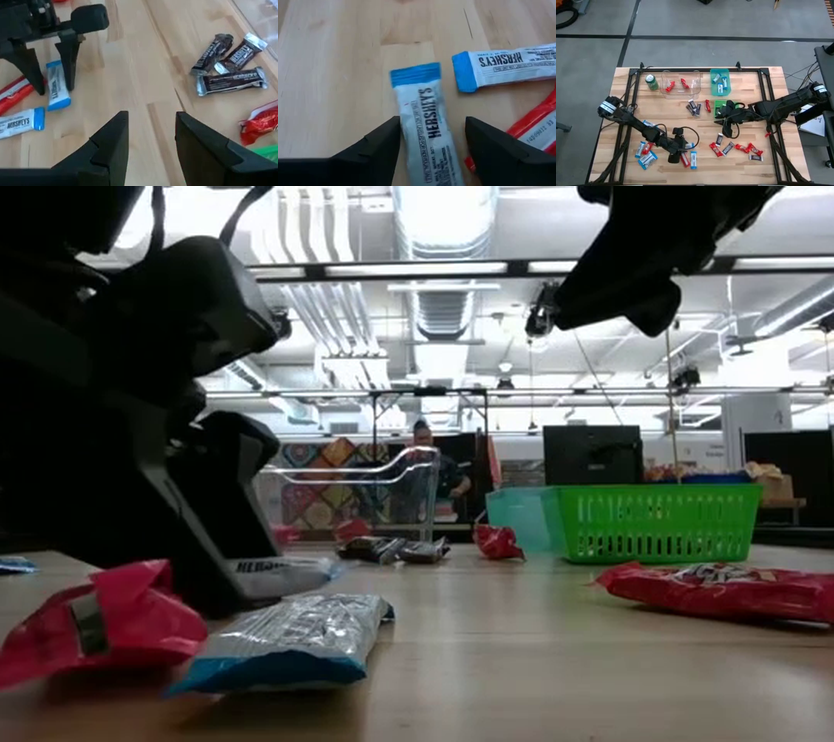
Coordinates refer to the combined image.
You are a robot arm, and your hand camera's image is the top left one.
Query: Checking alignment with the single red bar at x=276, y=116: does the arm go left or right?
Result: right
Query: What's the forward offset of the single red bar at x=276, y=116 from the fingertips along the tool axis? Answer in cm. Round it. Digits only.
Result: 12
